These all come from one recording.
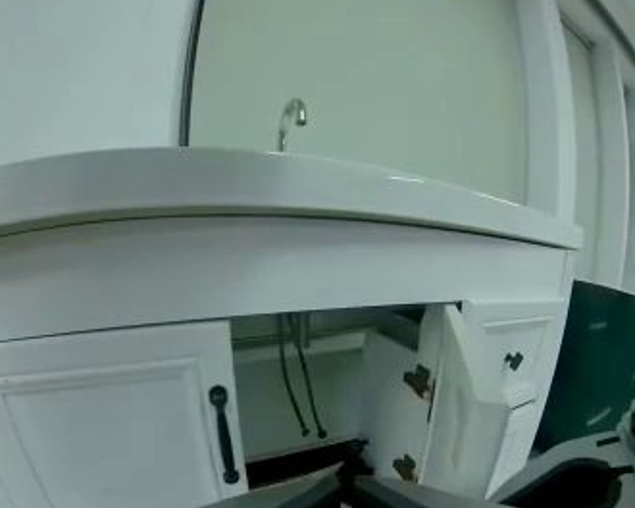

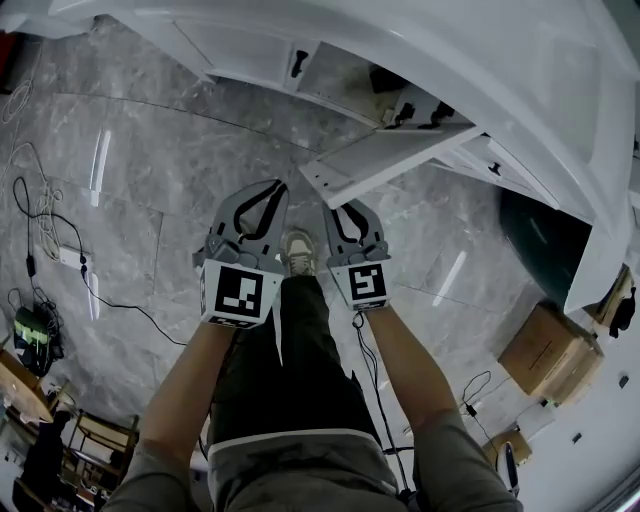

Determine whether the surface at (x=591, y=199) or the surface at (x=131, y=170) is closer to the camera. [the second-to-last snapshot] the surface at (x=131, y=170)
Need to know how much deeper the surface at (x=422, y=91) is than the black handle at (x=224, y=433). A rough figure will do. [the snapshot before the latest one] 0.86 m
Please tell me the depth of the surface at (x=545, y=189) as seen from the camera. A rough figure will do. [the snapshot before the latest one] 1.26 m
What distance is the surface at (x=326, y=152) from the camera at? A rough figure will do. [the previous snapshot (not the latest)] 0.97 m
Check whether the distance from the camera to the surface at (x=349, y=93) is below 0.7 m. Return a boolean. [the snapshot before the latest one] false
